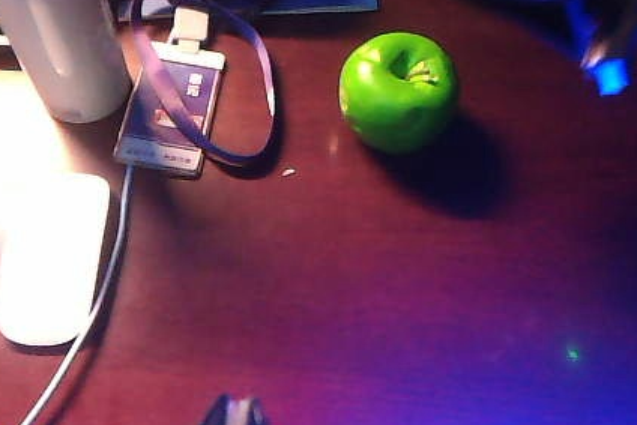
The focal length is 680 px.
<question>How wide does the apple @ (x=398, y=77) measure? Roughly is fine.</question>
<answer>79 mm.</answer>
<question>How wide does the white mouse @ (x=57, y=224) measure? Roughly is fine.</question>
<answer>60 mm.</answer>
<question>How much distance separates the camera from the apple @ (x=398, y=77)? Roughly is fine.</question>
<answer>447 mm.</answer>
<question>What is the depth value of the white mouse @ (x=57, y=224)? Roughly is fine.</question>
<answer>439 mm.</answer>
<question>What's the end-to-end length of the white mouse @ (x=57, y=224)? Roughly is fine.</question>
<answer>110 mm.</answer>
